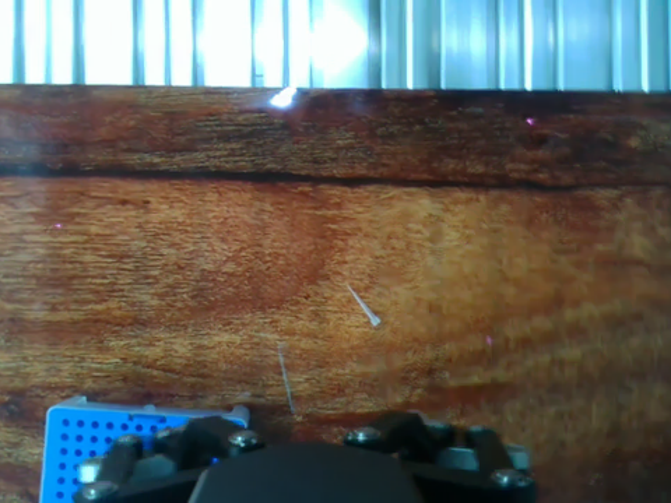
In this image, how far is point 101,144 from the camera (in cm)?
41.6

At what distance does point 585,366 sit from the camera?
1.399 ft

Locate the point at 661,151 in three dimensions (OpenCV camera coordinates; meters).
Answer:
(0.217, -0.067, 0.429)

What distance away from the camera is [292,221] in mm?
420

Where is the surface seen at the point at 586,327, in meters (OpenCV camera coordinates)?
(0.166, 0.050, 0.427)

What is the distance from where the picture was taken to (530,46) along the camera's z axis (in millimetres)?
427

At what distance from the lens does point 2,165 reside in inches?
16.29

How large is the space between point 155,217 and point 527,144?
0.829ft

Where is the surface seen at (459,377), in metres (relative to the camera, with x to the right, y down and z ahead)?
(0.082, 0.084, 0.424)

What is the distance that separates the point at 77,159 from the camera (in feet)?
1.36

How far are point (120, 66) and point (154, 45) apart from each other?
1.04 inches

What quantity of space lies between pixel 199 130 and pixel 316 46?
9.7 cm

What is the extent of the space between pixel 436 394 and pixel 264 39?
26.3 cm

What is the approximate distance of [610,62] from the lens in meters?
0.43

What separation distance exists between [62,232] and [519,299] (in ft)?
1.01

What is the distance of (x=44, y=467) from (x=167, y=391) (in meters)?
0.08

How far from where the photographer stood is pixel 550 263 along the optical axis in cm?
42.6

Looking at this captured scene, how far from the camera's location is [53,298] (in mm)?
415
